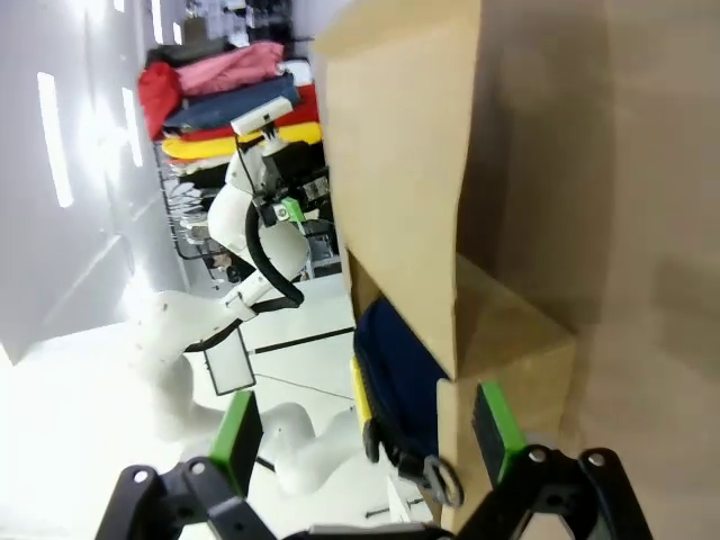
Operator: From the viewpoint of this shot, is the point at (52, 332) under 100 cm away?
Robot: nope
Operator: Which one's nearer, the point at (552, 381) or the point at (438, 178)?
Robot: point at (438, 178)
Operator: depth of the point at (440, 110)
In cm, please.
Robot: 17
